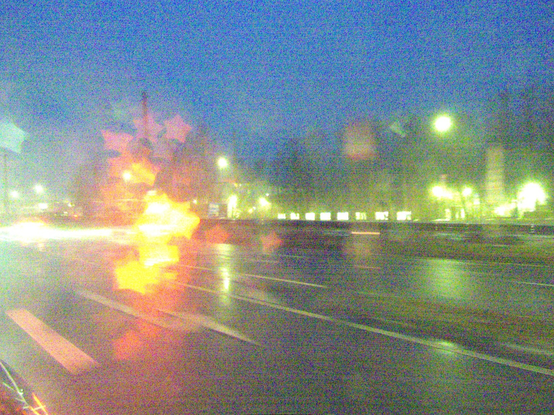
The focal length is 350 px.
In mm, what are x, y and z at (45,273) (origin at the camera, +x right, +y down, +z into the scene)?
(-6336, 1766, 9623)

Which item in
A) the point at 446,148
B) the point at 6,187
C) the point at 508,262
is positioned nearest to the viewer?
the point at 508,262

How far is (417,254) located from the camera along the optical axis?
1170 centimetres

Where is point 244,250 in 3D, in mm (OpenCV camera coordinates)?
(-1343, 1787, 14702)

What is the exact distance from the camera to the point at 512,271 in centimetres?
1019

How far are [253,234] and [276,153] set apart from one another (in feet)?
131

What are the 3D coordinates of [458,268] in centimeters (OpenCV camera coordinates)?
(593, 192, 1114)

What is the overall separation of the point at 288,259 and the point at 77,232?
26.0 metres

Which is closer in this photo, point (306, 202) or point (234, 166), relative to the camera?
point (306, 202)

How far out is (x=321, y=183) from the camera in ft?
196

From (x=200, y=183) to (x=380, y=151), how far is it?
138 feet

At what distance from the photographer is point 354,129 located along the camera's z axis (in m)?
5.72

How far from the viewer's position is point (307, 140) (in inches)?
2038

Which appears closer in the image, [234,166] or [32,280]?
[32,280]

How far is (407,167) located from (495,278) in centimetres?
4082

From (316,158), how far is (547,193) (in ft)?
104

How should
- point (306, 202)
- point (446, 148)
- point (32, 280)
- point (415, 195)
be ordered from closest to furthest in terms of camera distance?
point (32, 280)
point (415, 195)
point (446, 148)
point (306, 202)

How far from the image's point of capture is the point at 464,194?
41497mm

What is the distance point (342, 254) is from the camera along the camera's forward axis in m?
13.2

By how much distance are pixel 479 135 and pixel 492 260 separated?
1738 inches

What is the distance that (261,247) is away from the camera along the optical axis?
52.3 ft

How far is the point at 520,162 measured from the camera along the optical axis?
146 feet

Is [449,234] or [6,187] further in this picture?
[6,187]
